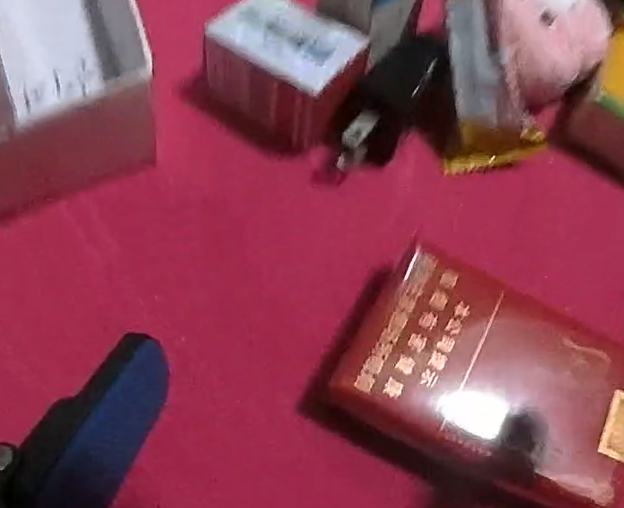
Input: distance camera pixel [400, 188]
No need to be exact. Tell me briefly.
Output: Around 18 cm.
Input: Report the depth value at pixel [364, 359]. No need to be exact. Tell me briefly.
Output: Approximately 13 cm.
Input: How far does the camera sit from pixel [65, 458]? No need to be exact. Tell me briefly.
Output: Approximately 8 cm.
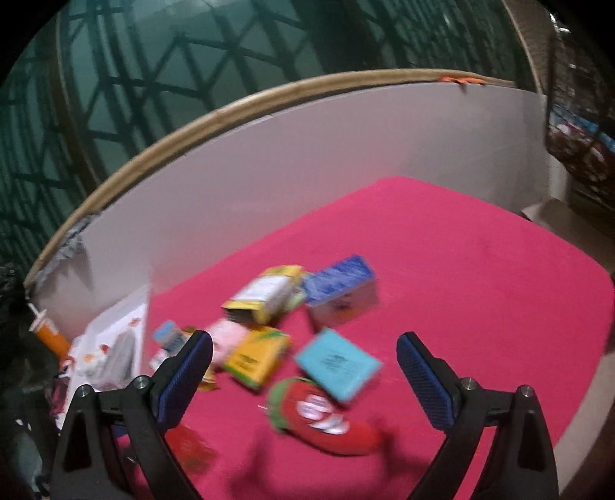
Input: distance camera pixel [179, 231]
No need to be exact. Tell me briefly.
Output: Around 46 cm.
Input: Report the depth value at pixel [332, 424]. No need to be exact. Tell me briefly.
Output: Approximately 15 cm.
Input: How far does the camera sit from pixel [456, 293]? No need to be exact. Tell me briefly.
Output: Approximately 23 cm.
